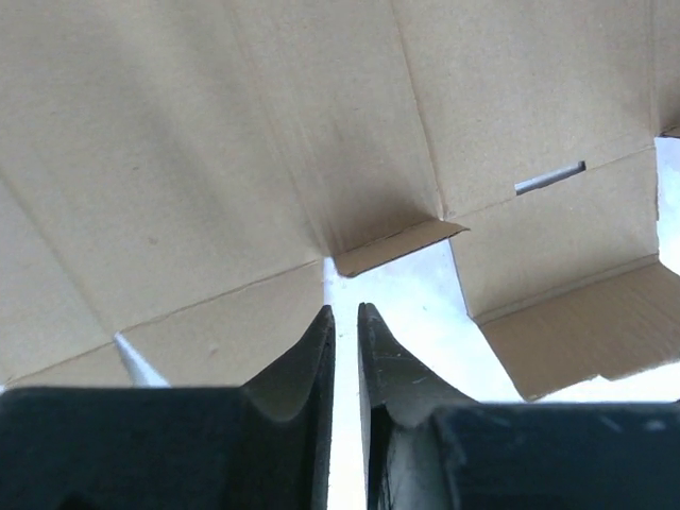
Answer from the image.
### Tell me whether pixel (580,251) is closer to the camera than the box @ (210,159). Yes or no?
no

### camera to pixel (393,53) longer than camera to pixel (542,315)? Yes or no?
no

### What depth would a depth sensor at the camera report for pixel (491,170)? No need to be exact.
179 millimeters from the camera.

### What is the depth value of pixel (7,82)? No need to be exact.
Looks like 144 millimeters.

### In this picture, how far from the camera is pixel (277,73)? No need to be exact.
Its depth is about 154 millimeters.

### How far is pixel (111,181) from where the picture was taken? No need to be exact.
I'd say 160 millimeters.

